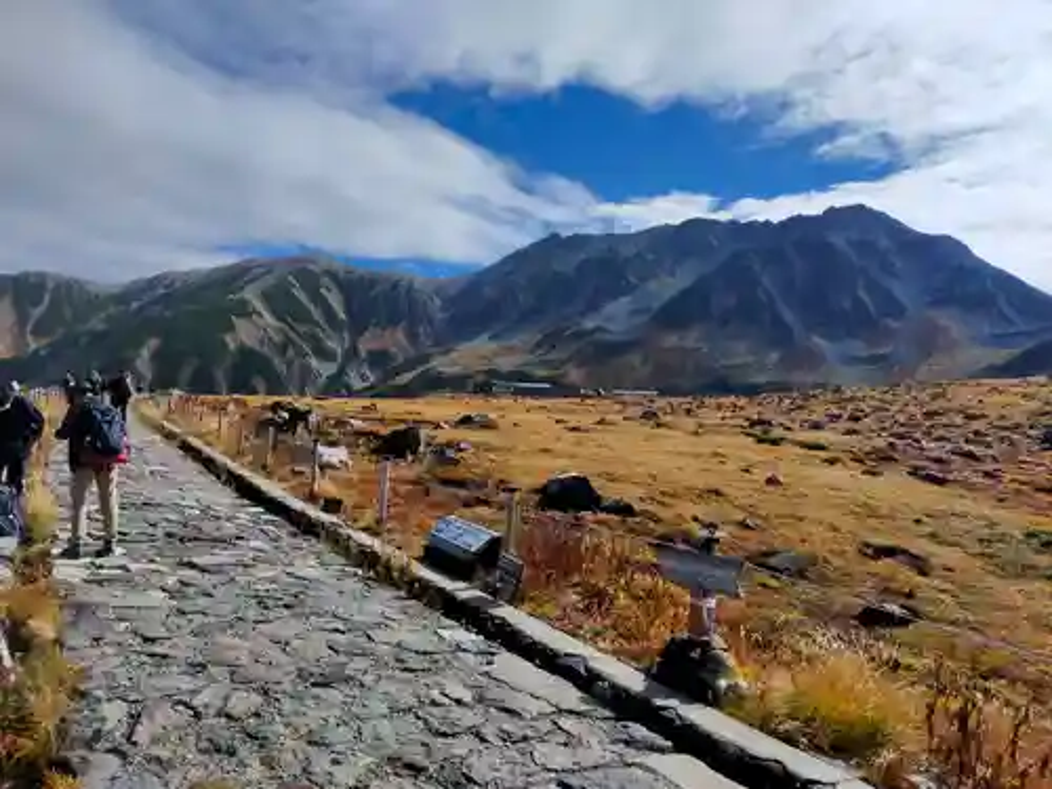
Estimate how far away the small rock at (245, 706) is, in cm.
704.5
